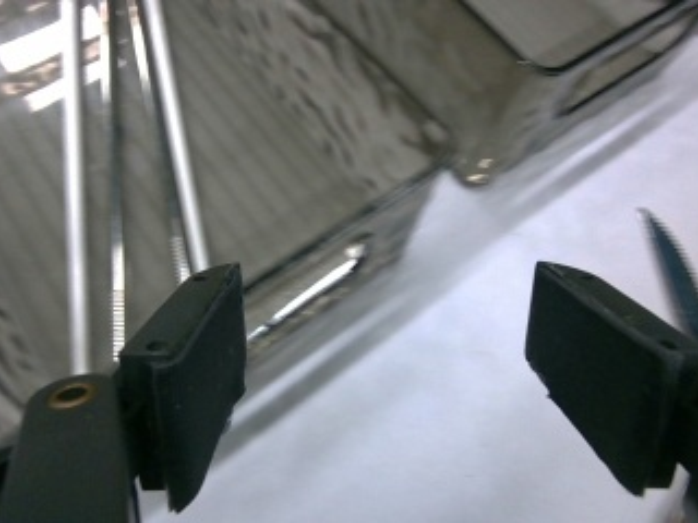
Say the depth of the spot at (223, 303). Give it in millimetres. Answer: 86 mm
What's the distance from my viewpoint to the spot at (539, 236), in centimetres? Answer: 21.8 cm
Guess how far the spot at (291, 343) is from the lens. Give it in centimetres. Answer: 19.1 cm
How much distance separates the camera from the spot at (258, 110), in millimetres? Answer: 233 mm
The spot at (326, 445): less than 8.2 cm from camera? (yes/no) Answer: No
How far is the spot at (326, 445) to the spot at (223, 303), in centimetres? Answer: 11.1 cm
